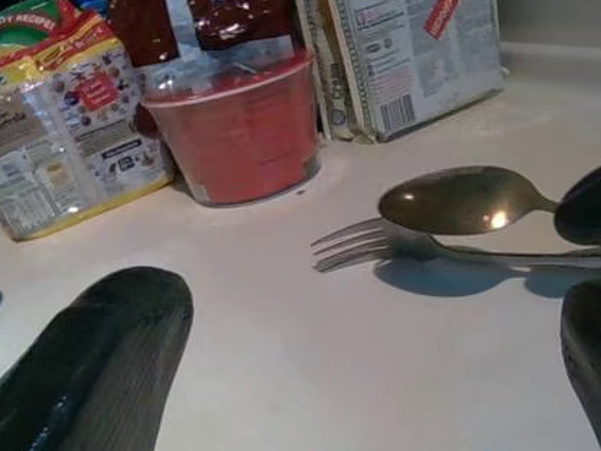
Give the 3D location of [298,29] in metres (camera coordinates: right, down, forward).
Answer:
(-0.001, -0.158, 0.483)

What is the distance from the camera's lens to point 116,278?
91 mm

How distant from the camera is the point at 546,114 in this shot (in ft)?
1.410

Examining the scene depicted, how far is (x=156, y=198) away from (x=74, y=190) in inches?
2.43

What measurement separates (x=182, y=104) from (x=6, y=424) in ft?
1.120

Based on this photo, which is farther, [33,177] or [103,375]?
[33,177]

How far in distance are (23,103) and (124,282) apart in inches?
15.67

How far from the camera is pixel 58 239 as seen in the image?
0.452 metres

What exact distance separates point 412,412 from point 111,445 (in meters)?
0.149

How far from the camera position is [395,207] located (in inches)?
9.73

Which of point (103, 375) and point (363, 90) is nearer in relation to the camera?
point (103, 375)

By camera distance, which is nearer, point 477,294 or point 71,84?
point 477,294

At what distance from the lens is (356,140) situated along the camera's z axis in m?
0.478

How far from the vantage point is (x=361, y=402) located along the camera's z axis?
0.213 meters

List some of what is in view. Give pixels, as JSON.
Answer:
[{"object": "fork", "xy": [412, 243]}]

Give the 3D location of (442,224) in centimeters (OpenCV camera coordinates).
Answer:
(5.7, 0.0, 23.2)

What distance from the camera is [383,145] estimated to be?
46.2cm

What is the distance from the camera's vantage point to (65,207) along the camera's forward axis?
466mm
